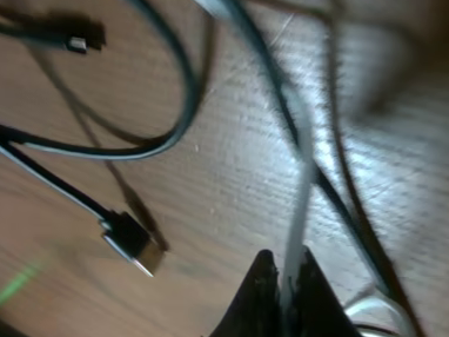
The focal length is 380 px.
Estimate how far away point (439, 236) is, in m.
0.120
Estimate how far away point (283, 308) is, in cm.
7.3
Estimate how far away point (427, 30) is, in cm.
9.2
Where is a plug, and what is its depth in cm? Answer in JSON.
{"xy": [127, 236], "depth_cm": 17.5}
